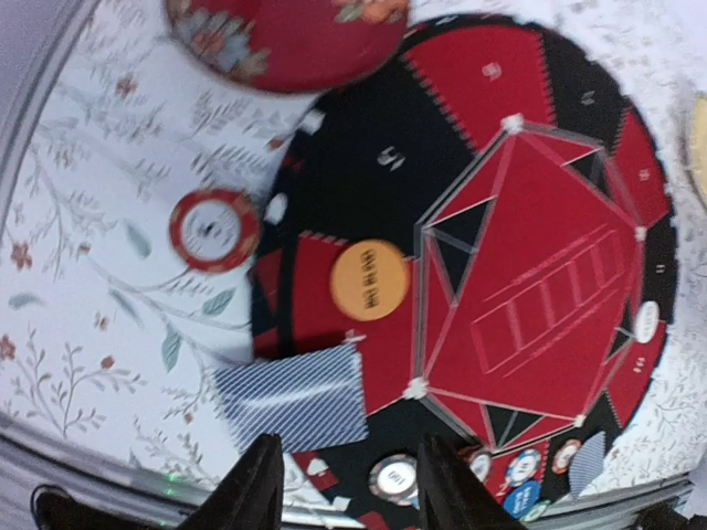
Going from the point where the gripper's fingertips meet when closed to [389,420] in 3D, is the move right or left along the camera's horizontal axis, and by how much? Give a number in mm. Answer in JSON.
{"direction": "right", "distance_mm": 26}

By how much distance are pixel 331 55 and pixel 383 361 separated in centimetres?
19.6

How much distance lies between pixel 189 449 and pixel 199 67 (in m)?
0.24

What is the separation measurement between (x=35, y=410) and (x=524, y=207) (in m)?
0.38

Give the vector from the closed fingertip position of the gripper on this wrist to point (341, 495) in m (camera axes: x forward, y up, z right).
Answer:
(0.144, -0.119, -0.007)

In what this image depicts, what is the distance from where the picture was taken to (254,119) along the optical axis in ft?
0.68

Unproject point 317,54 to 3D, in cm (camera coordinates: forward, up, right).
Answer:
(20.5, 12.5, -2.0)

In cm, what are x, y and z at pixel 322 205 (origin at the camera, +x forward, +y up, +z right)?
(21.9, 3.2, -1.7)

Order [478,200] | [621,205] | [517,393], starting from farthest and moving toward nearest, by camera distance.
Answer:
[621,205] > [517,393] > [478,200]

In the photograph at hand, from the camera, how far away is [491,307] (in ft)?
0.85

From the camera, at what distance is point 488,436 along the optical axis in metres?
0.27

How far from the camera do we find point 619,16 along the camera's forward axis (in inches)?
11.78

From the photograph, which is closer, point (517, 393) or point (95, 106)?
point (95, 106)

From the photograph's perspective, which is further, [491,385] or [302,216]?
[491,385]

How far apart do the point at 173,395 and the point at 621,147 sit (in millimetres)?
436

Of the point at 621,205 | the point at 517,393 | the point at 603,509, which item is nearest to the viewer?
the point at 517,393

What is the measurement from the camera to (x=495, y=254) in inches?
10.14

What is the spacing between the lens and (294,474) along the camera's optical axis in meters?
0.23

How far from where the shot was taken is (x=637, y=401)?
0.34 m

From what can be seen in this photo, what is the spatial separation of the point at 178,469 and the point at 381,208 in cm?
21.9

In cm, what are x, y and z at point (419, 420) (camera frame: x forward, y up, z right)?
(25.0, -11.4, 4.9)

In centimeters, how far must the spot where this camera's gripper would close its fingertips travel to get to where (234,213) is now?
11.4

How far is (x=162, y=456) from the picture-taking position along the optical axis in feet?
0.67

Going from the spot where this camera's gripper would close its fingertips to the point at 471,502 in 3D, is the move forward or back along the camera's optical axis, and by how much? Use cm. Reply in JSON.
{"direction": "back", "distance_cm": 3.4}

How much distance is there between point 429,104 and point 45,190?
0.830ft

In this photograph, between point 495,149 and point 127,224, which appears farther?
point 495,149

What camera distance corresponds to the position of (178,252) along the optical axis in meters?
0.16
